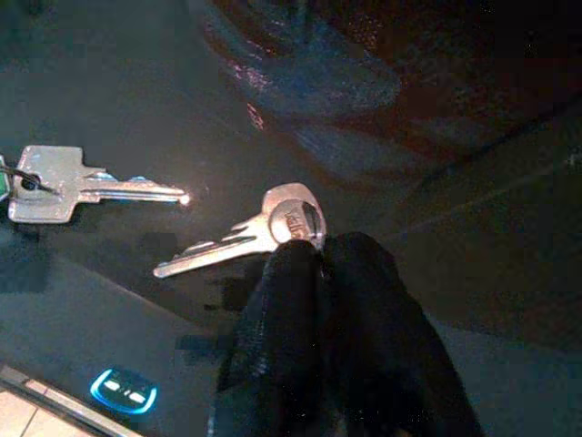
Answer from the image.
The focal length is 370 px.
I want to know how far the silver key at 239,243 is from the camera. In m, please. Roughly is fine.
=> 0.11 metres
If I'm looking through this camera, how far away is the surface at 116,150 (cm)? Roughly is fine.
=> 12 centimetres
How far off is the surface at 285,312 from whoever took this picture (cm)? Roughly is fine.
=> 7 centimetres
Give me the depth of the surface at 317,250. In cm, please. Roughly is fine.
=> 10 centimetres
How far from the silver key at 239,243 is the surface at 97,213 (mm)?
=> 49 millimetres
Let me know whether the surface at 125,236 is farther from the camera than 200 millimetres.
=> nope
